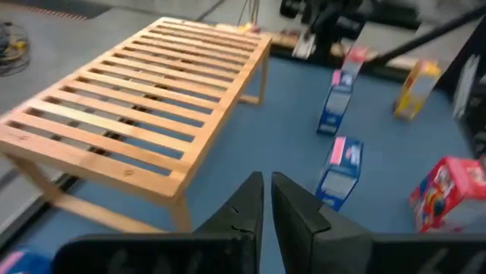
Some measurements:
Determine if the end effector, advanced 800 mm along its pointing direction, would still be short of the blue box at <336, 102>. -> no
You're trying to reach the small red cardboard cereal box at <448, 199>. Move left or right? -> Should be right.
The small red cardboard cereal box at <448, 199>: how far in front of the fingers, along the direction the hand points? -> Approximately 19.3 cm.
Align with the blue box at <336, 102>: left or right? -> Confirmed: right.
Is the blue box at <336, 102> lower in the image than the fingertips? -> No.
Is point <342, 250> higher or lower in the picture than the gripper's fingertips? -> Point <342, 250> is lower in the picture.
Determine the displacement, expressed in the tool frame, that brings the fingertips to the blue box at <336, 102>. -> Move 16.8 cm to the right, 4.1 cm down and 38.2 cm forward.
